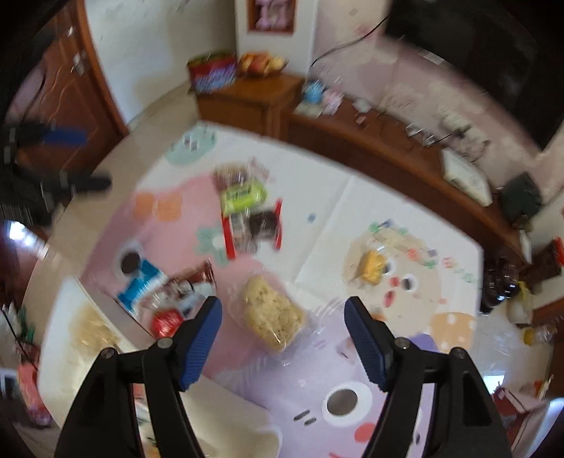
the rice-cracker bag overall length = 8.0 centimeters
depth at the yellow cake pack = 25.5 centimeters
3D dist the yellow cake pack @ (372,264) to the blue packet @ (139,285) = 30.2 centimeters
